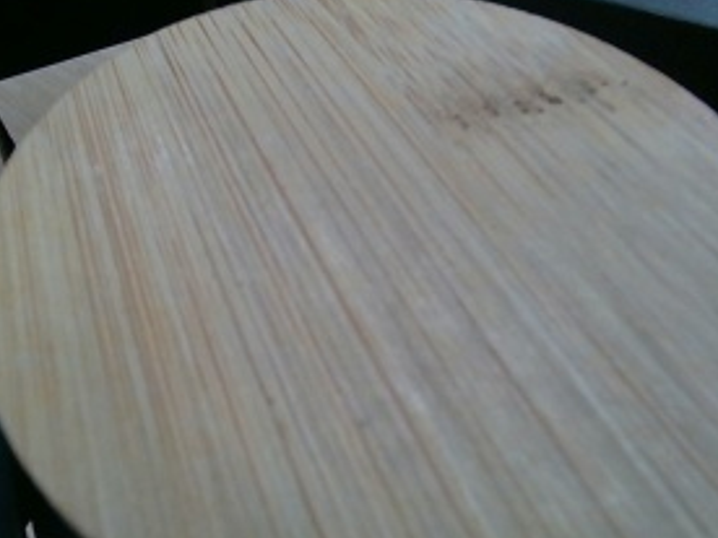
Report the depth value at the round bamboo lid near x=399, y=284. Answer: 66 millimeters.
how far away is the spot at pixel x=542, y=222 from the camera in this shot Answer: 72 millimeters.
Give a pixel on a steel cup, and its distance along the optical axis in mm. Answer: Not found.
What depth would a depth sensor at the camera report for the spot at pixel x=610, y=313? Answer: 66 millimeters.
